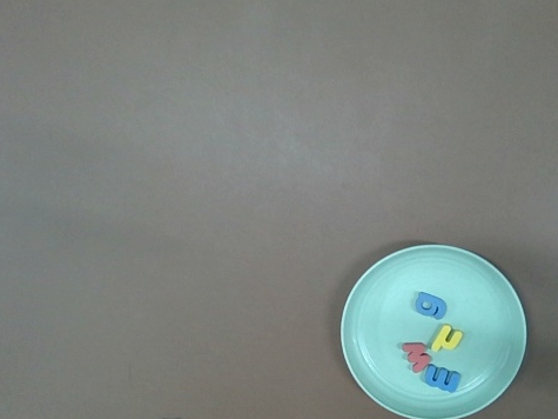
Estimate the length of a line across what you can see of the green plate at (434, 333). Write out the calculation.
True span ≈ 20.1 cm
Edges: (340, 333), (526, 333)
Apparent span = 526 − 340 = 186 px
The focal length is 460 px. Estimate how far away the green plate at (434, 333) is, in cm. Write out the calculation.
Depth = focal length × true span / apparent span = 460 × 20.1 / 186 = 49.7 cm
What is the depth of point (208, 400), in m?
0.573
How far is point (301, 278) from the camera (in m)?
0.532
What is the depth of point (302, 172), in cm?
51.2
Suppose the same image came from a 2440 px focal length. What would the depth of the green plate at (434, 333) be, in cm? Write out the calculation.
Depth = focal length × true span / apparent span = 2440 × 20.1 / 186 = 263.7 cm
